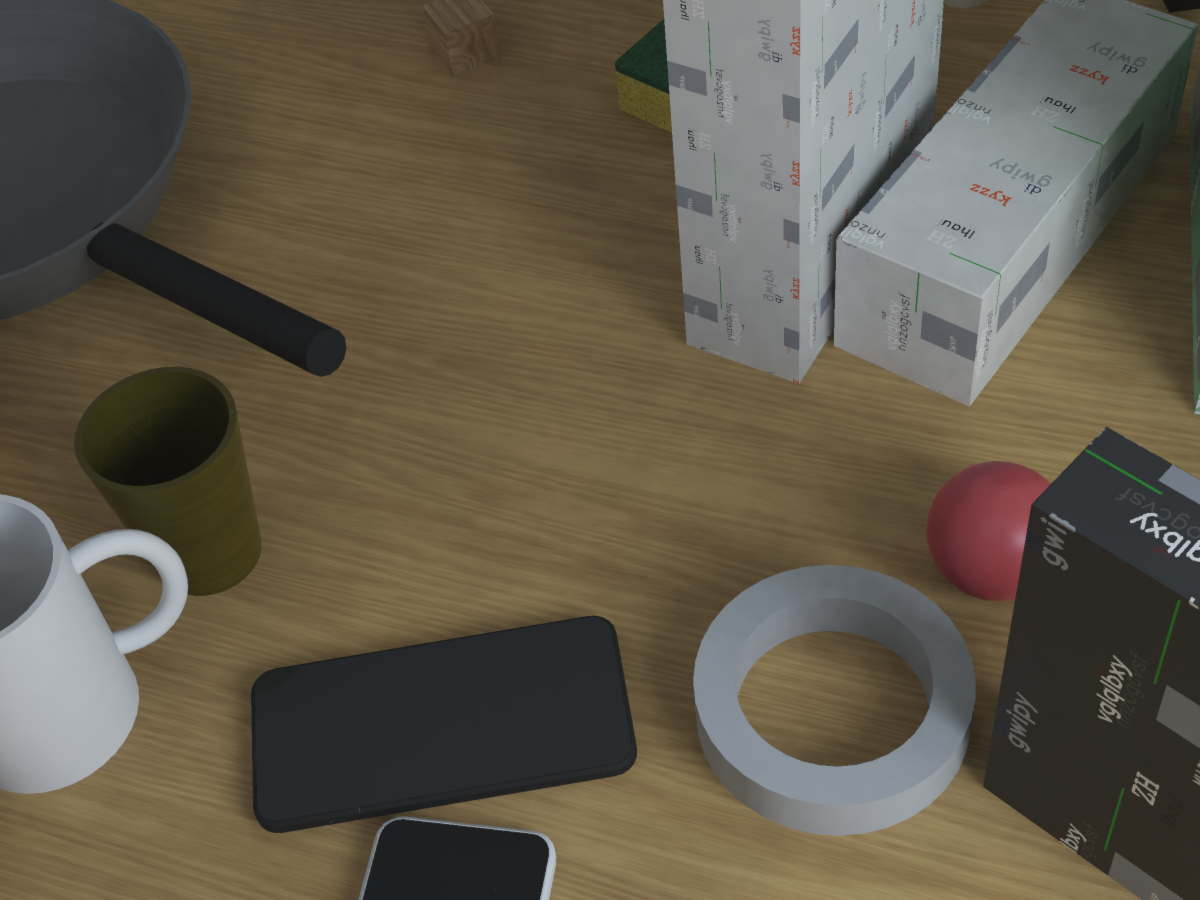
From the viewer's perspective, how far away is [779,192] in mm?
723

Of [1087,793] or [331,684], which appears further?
[331,684]

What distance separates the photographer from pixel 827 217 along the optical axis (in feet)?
2.496

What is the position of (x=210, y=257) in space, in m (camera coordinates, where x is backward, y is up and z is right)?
(-0.896, 0.098, -0.198)

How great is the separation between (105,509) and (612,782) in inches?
10.76

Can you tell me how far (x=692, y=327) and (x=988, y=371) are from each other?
136mm

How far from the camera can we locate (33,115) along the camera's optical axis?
3.199 ft

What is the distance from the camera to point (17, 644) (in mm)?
639

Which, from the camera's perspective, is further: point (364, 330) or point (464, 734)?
point (364, 330)

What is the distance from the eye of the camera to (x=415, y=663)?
2.363 feet

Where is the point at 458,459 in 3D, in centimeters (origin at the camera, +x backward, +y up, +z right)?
(-79.8, -0.4, -6.4)

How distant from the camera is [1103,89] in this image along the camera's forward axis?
813 mm

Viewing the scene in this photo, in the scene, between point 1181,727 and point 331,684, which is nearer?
point 1181,727

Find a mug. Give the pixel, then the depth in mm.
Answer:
[68, 649], 664 mm

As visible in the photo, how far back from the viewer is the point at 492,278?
86.9 cm

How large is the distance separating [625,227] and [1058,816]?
377mm

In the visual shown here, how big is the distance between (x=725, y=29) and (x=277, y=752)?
0.332 metres

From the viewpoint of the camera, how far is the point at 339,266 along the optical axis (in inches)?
34.80
